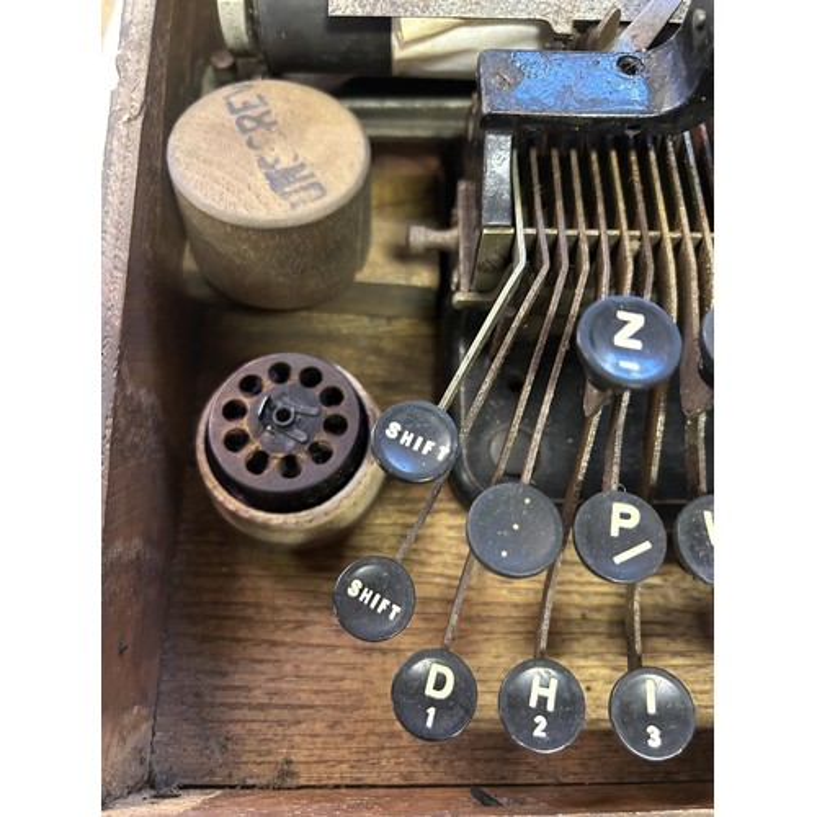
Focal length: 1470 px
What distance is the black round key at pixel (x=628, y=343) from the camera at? Approximately 20.0 centimetres.
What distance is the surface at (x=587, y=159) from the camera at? Approximately 24.1 centimetres.
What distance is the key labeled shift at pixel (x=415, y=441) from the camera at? Approximately 21.4 centimetres.
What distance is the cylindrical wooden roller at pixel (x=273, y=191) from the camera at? Approximately 23.8 centimetres.
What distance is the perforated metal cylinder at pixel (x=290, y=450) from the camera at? Approximately 24.2 centimetres.
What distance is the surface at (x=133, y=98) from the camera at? Approximately 23.5 centimetres.
